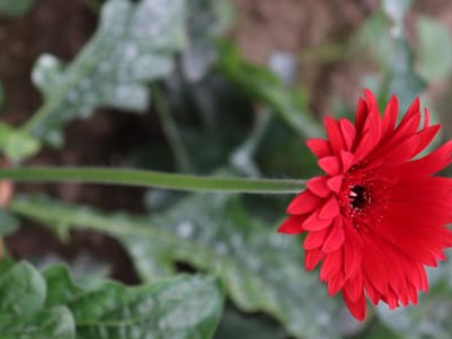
<question>Tell me the distance from the viewpoint to the dark flower center at x=364, y=198.</question>
<answer>~39.2 cm</answer>
<question>What's the camera's distance to the green stem at x=143, y=178?</question>
<answer>~41.1 cm</answer>
<question>Work out how far the surface at x=145, y=246 is from the camera's viewpoint.</question>
<answer>~59.8 cm</answer>
<question>Is the surface at x=55, y=283 nearer to the camera than the surface at x=339, y=284, or the other way round?</question>
<answer>the surface at x=339, y=284</answer>
<question>From this vantage point, how far off is the surface at x=382, y=150?</question>
<answer>~36.1 cm</answer>
<question>What is the direct line distance between the dark flower center at x=364, y=198 and the green stem at x=143, y=178?</question>
<answer>~8.5 cm</answer>
<question>Between the surface at x=339, y=284 and the surface at x=145, y=246, what's the distance?</question>
<answer>~25.7 cm</answer>
